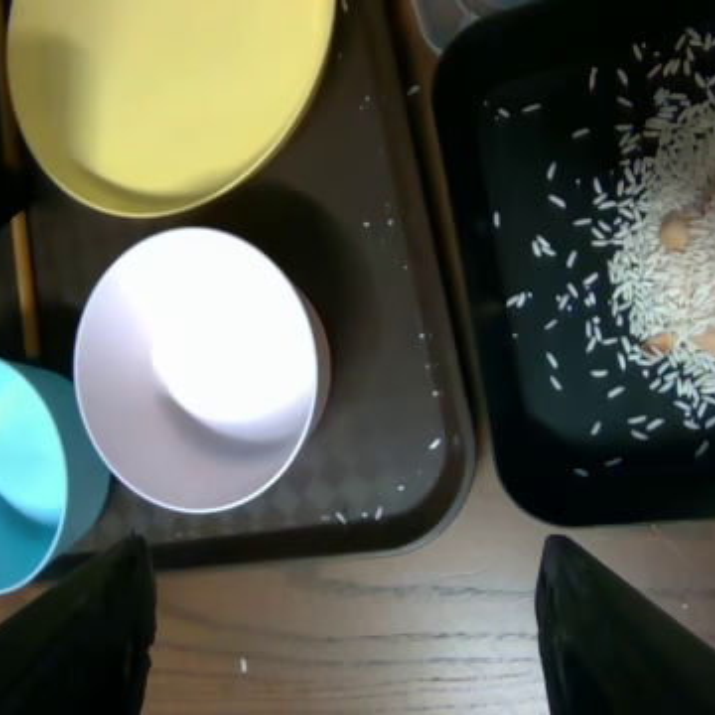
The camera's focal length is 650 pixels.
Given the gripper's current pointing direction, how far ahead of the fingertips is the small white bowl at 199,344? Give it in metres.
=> 0.215 metres.
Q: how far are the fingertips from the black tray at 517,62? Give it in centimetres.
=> 23.0 centimetres.
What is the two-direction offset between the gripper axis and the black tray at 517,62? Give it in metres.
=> 0.070 metres right / 0.071 metres up.
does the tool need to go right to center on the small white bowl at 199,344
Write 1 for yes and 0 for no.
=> 0
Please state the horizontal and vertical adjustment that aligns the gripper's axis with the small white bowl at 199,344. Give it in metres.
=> 0.069 metres left / 0.055 metres down.
